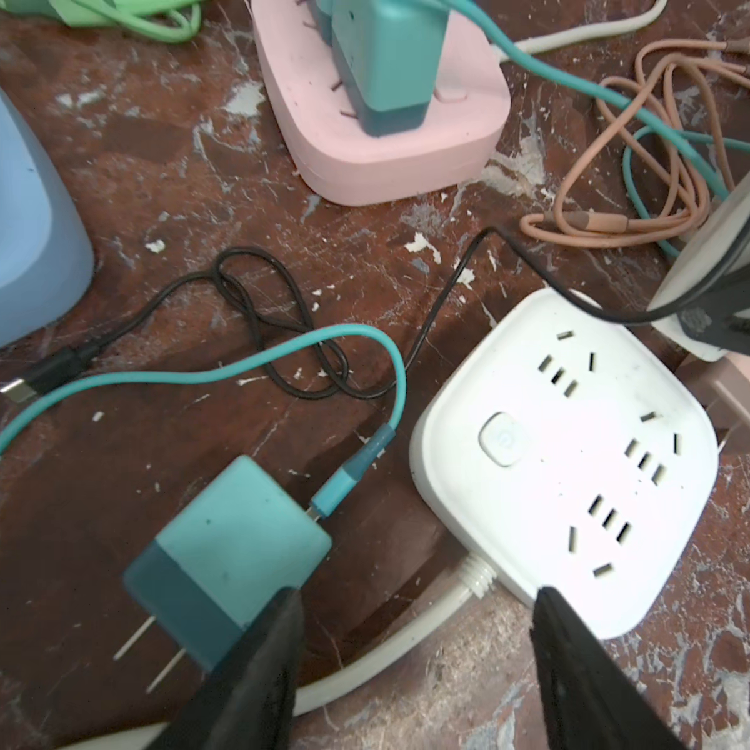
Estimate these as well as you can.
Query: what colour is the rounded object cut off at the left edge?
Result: It's blue.
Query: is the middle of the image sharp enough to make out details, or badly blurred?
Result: Reasonably sharp, details visible
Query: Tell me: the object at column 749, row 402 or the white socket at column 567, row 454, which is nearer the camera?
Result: The white socket, I think.
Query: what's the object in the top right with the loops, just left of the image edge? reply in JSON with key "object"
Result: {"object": "coiled cable"}
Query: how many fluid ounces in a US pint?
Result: A US pint is 16 US fluid ounces.
